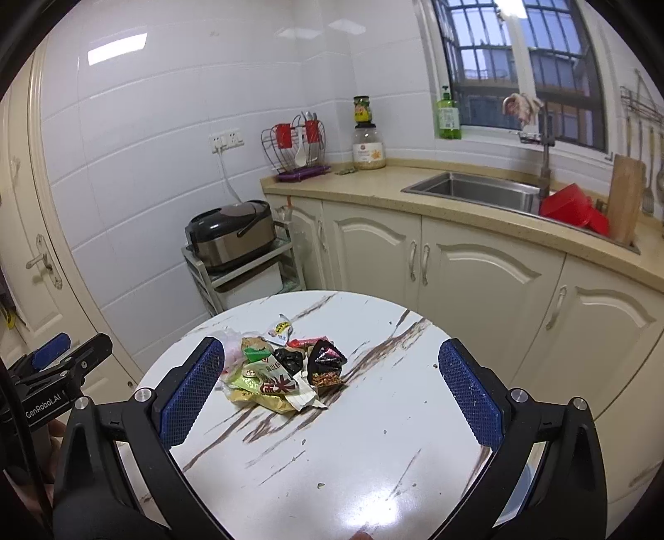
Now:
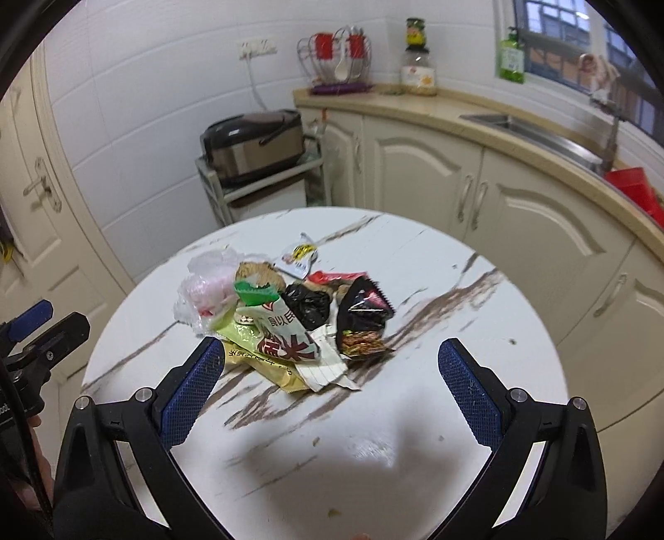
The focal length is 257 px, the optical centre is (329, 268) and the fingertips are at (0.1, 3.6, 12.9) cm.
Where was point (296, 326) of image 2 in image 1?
[282, 370]
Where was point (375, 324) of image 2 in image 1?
[333, 368]
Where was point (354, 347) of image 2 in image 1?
[320, 381]
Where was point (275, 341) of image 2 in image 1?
[270, 382]
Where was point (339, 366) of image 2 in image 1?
[311, 393]
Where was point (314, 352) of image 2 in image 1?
[294, 385]
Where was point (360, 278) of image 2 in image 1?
[320, 340]
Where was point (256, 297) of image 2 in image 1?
[257, 356]
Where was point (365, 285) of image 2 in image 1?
[324, 345]
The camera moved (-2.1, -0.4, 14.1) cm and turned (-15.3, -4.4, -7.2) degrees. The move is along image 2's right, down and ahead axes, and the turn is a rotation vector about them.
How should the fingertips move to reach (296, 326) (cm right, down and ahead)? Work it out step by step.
Same point in image 1: (282, 370)
Lens distortion: too large to triangulate
Estimated depth: about 17.0 cm
Right of the camera: about -2.2 cm
Down from the camera: about 4.0 cm
From the fingertips = (right, down, depth) - fingertips = (-2.2, 4.0, 17.0) - (0.1, 3.6, 12.9) = (-2.3, 0.4, 4.1) cm
Is that point where the fingertips would close? no
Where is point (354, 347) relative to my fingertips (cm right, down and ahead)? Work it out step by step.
Same point in image 1: (320, 381)
Lens distortion: too large to triangulate
Estimated depth: about 20.6 cm
Right of the camera: about 2.1 cm
Down from the camera: about 6.6 cm
From the fingertips = (right, down, depth) - fingertips = (2.1, 6.6, 20.6) - (0.1, 3.6, 12.9) = (2.0, 3.0, 7.7) cm
Is that point where the fingertips would close? no
